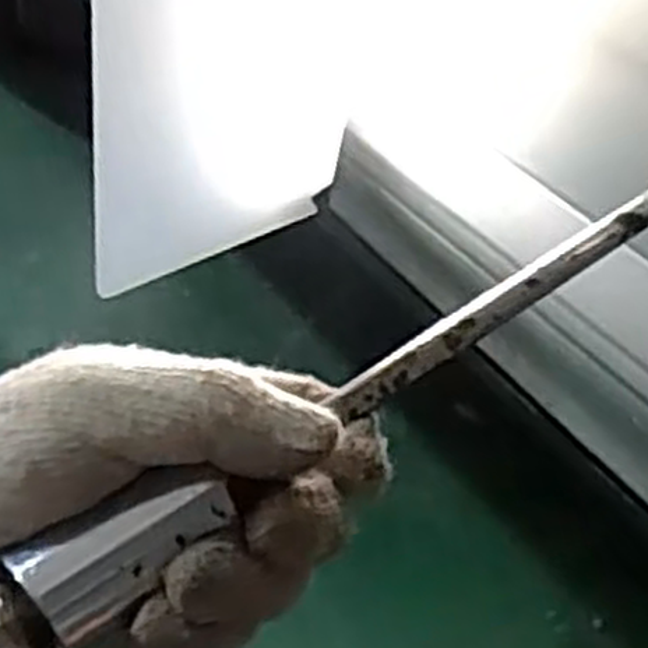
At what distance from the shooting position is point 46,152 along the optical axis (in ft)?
4.662

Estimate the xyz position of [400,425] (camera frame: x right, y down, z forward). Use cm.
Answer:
(7.3, 9.7, 106.4)

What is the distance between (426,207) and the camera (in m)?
0.750

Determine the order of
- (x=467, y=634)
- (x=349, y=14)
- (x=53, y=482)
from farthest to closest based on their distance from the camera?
(x=467, y=634) → (x=349, y=14) → (x=53, y=482)

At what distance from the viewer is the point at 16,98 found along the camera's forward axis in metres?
1.497

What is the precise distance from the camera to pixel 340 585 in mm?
964

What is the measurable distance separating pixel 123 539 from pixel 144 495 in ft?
0.045

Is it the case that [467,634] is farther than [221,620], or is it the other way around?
[467,634]

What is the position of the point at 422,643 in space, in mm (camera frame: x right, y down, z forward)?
(83, 268, 917)

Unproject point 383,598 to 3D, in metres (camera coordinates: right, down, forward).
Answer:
(0.052, 0.239, 0.956)

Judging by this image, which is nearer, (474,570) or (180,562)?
(180,562)

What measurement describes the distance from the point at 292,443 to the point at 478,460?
28.98 inches

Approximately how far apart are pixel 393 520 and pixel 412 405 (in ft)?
0.433

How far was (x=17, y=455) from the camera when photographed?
299mm

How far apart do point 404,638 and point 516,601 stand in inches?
4.03

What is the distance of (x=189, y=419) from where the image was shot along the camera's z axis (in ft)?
1.004

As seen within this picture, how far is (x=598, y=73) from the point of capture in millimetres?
658

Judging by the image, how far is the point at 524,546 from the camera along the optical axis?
980mm

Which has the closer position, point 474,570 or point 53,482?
point 53,482

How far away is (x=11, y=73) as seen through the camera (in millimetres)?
1511

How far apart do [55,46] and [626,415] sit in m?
1.047

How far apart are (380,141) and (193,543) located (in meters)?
0.501

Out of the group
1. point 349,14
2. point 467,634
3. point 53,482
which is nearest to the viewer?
point 53,482
